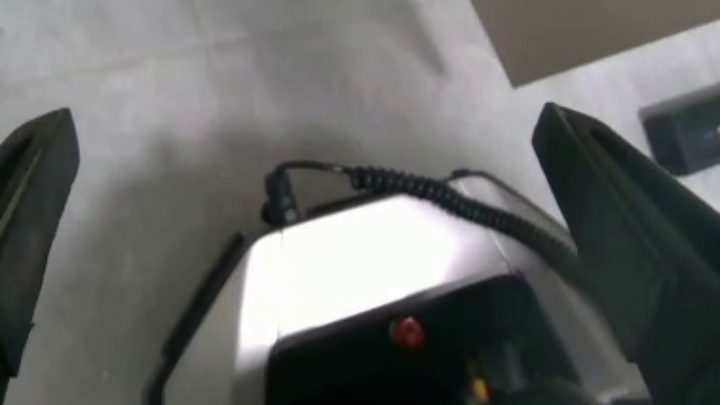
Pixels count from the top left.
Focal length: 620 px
Query: From where this photo was taken, how far away is the small dark box? Answer in inches. A rough figure will do. Answer in JSON.
Result: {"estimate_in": 39}
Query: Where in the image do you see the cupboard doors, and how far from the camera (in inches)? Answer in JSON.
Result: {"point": null, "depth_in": null}
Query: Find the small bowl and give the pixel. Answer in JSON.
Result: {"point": null}
Query: i need the depth for pixel (515, 40)
Answer in inches. A rough figure will do. Answer in JSON.
Result: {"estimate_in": 29}
